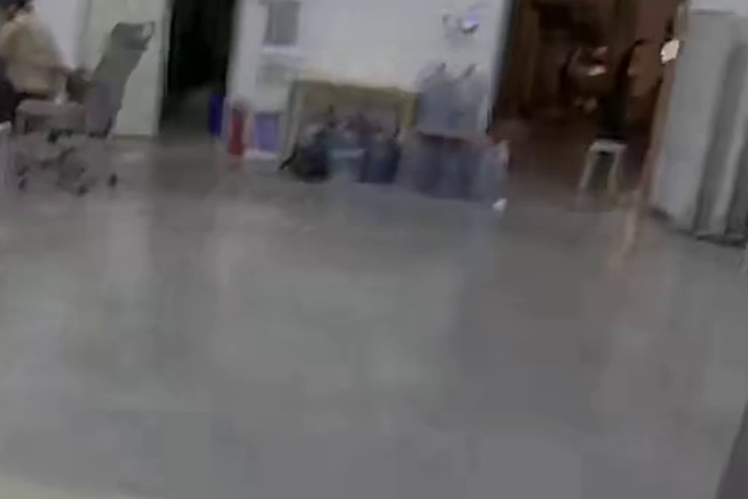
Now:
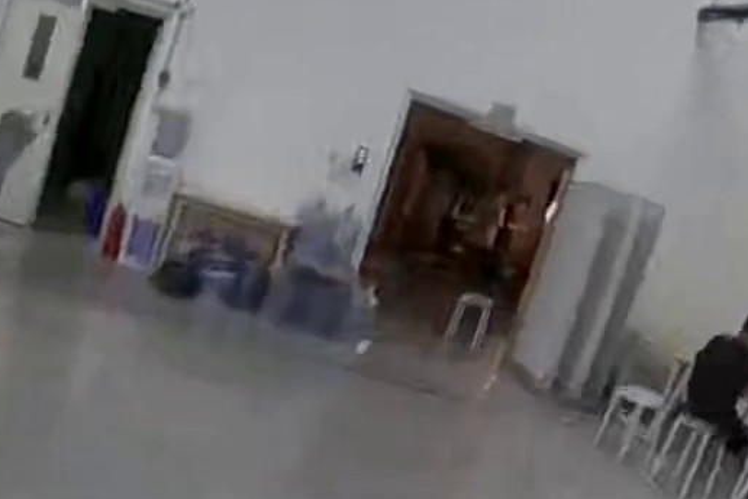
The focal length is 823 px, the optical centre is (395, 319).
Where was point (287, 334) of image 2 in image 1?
[424, 200]
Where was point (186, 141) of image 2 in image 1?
[296, 27]
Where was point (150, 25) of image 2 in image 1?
out of view
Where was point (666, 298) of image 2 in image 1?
out of view
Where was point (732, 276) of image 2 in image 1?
out of view
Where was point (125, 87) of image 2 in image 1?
out of view
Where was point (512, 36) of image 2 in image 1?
out of view
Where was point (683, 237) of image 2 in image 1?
out of view
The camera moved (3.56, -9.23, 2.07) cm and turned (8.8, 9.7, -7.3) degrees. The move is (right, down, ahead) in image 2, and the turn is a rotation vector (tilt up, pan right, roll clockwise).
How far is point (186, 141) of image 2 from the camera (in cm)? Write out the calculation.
In image 1: (296, 27)
Lens distortion: too large to triangulate
Depth ≈ 653.0 cm
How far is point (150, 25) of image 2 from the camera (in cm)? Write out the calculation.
In image 1: out of view, so can't triangulate
Depth ≈ 650.9 cm
